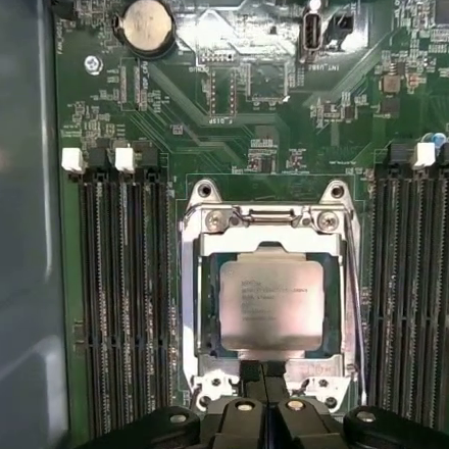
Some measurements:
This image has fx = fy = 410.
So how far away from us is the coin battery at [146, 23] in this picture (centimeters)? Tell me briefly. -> The coin battery at [146, 23] sits about 16.0 centimetres away.
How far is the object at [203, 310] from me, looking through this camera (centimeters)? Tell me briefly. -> About 17.6 centimetres from the camera.
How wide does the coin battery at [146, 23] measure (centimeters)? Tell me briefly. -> Looks like 2.4 centimetres.
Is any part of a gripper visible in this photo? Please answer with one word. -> Yes
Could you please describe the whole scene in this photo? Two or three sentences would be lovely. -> A green circuit board is seen from above, with a square metal-framed socket in the middle holding a silver processor. Long dark memory slots run along both sides of it, and a round silver coin battery sits near the top. The black fingers of a gripper reach in from the bottom edge, and a plain grey surface is visible on the left.
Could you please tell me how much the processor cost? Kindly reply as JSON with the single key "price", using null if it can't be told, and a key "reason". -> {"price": null, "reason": "The photo can't show what the processor cost."}
